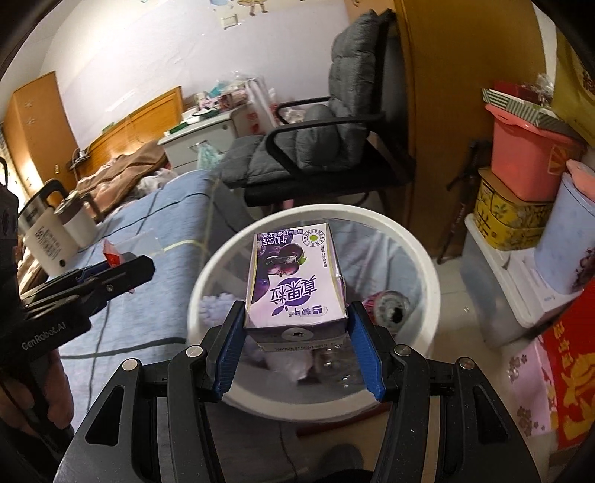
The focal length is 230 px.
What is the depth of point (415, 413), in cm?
4.6
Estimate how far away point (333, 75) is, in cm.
56.5
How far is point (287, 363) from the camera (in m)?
0.197
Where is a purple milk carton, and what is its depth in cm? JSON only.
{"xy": [296, 309], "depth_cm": 10.9}
